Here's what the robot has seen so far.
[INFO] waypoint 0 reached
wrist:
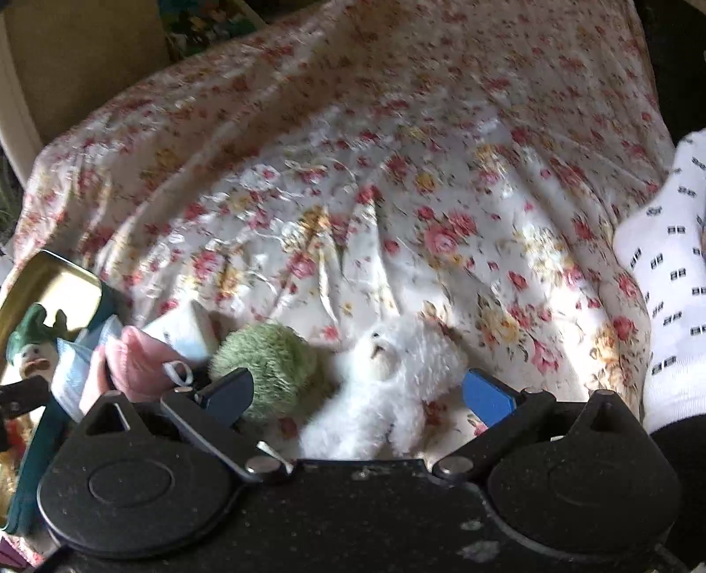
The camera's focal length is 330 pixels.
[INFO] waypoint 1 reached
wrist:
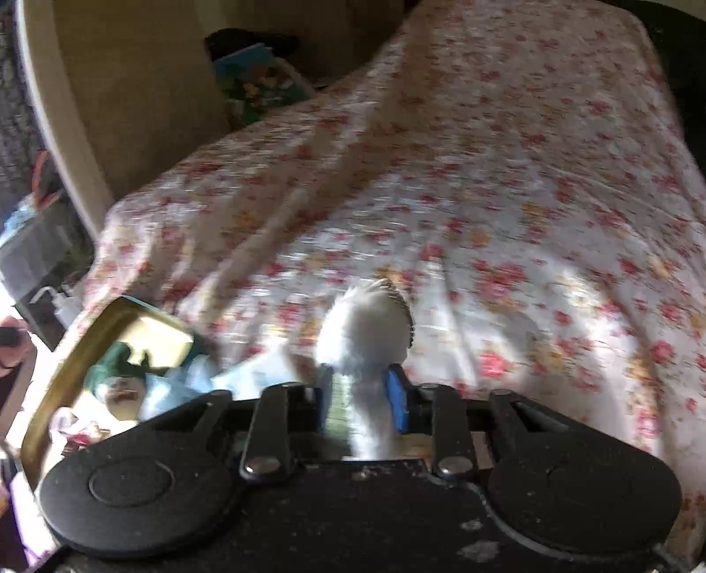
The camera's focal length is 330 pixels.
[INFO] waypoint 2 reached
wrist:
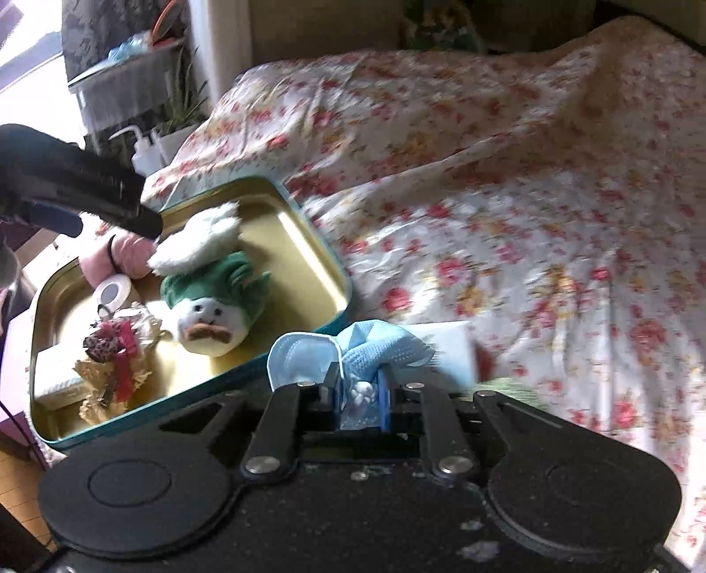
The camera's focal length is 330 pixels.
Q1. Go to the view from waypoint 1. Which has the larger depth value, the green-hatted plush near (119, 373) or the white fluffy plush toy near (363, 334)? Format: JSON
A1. {"estimate": "green-hatted plush"}

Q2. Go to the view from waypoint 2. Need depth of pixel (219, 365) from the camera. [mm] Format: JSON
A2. {"estimate_mm": 227}

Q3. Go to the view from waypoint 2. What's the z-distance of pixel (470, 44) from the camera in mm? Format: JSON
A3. {"estimate_mm": 654}

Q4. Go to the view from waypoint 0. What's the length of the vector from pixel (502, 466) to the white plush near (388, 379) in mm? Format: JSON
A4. {"estimate_mm": 113}

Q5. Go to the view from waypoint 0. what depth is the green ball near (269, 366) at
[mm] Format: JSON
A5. {"estimate_mm": 172}

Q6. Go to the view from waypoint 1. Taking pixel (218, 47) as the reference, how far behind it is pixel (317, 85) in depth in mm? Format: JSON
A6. {"estimate_mm": 249}

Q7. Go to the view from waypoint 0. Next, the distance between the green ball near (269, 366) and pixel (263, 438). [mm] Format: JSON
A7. {"estimate_mm": 54}

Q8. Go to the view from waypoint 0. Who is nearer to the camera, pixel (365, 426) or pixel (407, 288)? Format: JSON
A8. {"estimate": "pixel (365, 426)"}

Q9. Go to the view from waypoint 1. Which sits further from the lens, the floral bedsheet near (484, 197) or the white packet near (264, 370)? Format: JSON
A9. {"estimate": "floral bedsheet"}

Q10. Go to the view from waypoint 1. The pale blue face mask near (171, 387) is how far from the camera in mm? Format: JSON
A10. {"estimate_mm": 241}

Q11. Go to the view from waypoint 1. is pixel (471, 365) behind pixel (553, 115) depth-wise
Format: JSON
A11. {"estimate": false}

